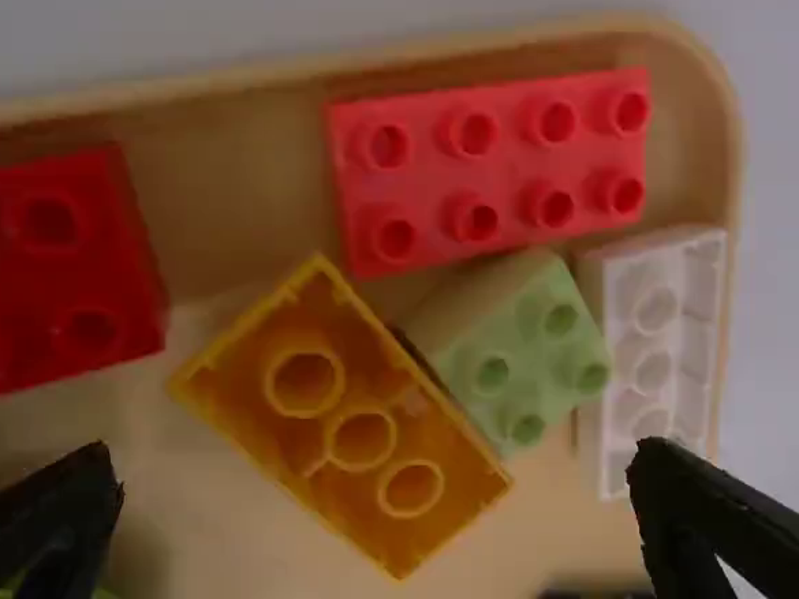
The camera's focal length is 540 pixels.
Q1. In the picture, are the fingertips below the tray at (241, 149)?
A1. Yes

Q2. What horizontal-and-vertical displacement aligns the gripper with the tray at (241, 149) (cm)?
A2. Left by 2.5 cm, then up by 5.1 cm

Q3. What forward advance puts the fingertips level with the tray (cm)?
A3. Roughly 2.8 cm

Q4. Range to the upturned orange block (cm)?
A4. Roughly 9.4 cm

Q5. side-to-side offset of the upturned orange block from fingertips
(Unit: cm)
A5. Left by 0.5 cm

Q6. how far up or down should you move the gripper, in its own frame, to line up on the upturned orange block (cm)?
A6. Up by 0.9 cm

